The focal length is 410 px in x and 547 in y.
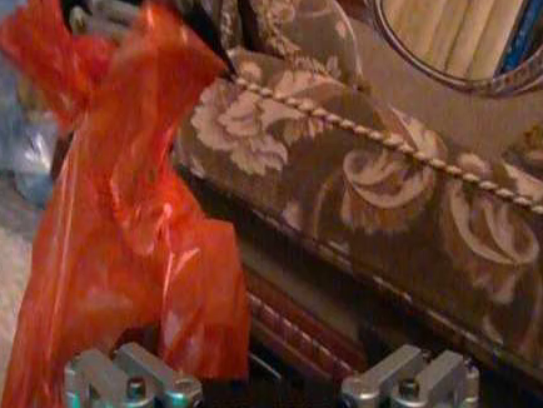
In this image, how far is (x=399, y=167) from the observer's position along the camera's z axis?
65.4 centimetres

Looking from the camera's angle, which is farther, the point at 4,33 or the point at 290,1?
the point at 4,33

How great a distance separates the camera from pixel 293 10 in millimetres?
839

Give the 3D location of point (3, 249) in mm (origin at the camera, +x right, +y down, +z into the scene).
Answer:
(-538, 69, 767)

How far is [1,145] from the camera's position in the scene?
101.6 cm

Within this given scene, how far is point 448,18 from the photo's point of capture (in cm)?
203.7

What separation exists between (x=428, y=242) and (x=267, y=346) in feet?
1.08

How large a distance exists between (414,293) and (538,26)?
1.91m

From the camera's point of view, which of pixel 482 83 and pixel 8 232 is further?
pixel 482 83

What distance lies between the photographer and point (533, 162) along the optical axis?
1.18 meters

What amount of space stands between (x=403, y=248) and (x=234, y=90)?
0.34m

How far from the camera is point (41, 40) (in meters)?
0.99

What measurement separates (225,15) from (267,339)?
0.50m

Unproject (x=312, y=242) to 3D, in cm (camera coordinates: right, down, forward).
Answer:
(6.5, 4.7, 68.5)

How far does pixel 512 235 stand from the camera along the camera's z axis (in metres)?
0.61

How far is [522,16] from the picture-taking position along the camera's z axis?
200.6cm

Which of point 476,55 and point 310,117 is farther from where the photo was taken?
point 476,55
